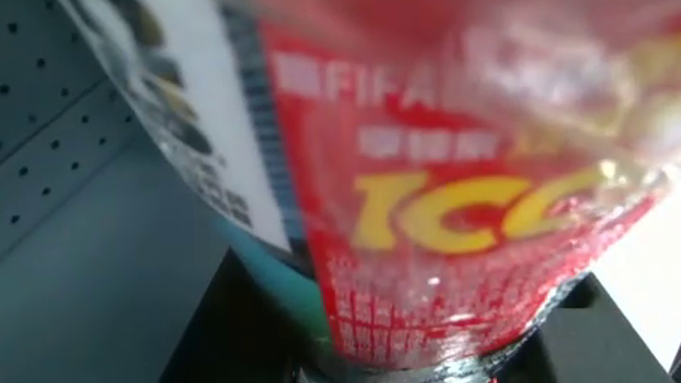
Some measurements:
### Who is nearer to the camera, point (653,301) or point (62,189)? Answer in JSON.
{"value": "point (62,189)"}

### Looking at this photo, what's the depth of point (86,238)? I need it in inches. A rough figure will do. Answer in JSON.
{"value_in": 12}

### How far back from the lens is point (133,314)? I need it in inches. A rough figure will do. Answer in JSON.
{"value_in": 11}

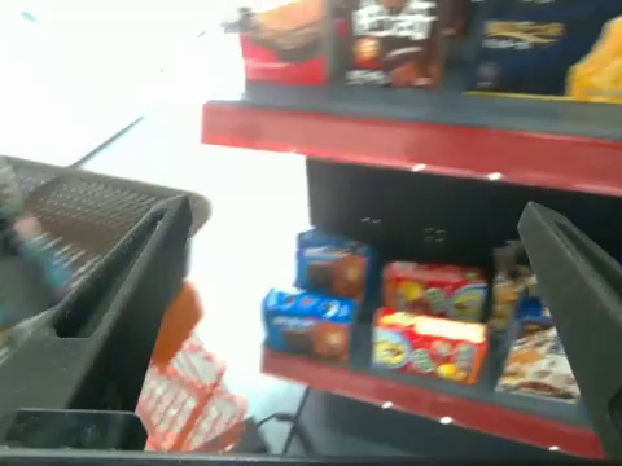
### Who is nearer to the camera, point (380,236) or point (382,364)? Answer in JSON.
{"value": "point (382,364)"}

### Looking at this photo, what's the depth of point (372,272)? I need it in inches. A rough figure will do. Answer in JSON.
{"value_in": 28}

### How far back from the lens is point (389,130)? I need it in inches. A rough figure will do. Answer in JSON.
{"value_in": 14}

